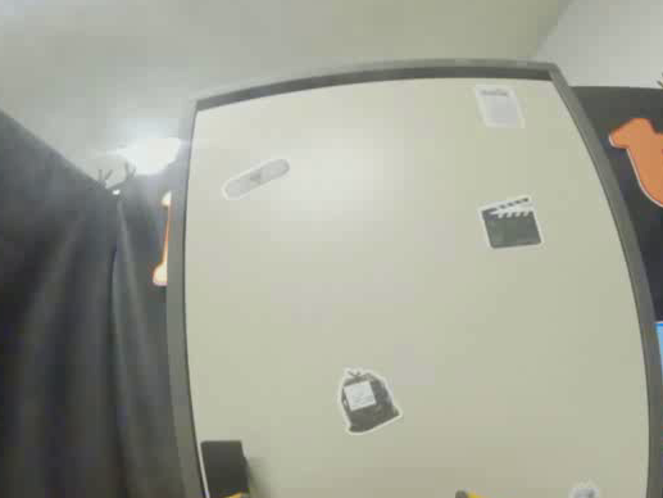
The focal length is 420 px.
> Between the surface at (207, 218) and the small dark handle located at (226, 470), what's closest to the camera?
When the surface at (207, 218) and the small dark handle located at (226, 470) are compared by distance to the camera, the closer is the small dark handle located at (226, 470).
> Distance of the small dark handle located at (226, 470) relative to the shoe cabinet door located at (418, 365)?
The straight-line distance between the shoe cabinet door located at (418, 365) and the small dark handle located at (226, 470) is 153 mm.
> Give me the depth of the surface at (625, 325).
The depth at the surface at (625, 325) is 247 mm.
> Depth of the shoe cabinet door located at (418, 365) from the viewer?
From the look of it, the shoe cabinet door located at (418, 365) is 258 mm from the camera.
